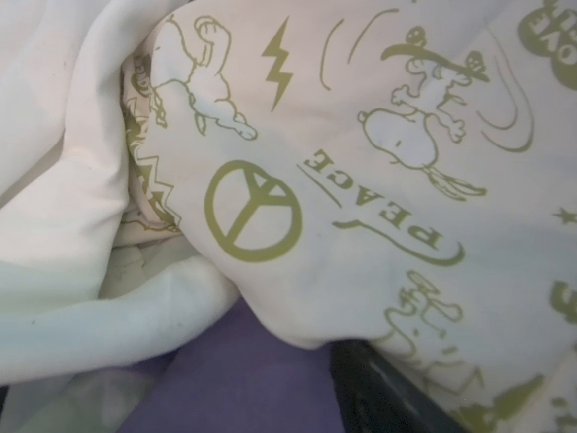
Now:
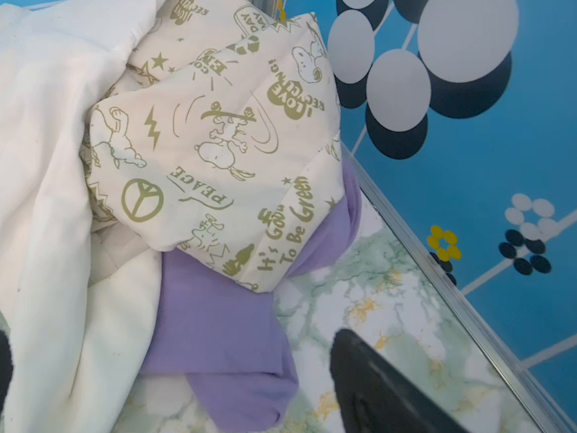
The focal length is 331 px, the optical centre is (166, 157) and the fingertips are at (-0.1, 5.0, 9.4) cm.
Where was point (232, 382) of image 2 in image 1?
out of view
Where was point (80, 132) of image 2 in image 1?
[126, 52]
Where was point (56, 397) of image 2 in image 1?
out of view
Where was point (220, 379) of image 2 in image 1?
out of view
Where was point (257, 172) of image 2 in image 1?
[490, 188]
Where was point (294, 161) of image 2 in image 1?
[576, 176]
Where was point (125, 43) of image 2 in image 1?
out of view
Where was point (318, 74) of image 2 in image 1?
out of view
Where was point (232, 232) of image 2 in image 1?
[491, 335]
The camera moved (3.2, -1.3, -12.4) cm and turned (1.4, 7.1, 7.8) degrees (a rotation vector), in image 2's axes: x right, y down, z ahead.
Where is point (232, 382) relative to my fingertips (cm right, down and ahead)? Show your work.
In image 1: out of view, so can't triangulate
Depth ≈ 20.6 cm
Right of the camera ≈ 4.1 cm
Down from the camera ≈ 13.2 cm
From the fingertips = (right, down, depth) − fingertips = (4.1, 13.2, 20.6) − (-0.1, 5.0, 9.4) = (4.2, 8.2, 11.2) cm
Would the fingertips close on that exact spot? no
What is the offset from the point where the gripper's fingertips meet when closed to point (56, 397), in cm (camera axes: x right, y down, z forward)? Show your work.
In image 1: out of view, so can't triangulate
Depth ≈ 19.5 cm
Right of the camera ≈ -6.6 cm
Down from the camera ≈ 13.3 cm
From the fingertips = (right, down, depth) − fingertips = (-6.6, 13.3, 19.5) − (-0.1, 5.0, 9.4) = (-6.5, 8.3, 10.1) cm
Would the fingertips close on that exact spot? no
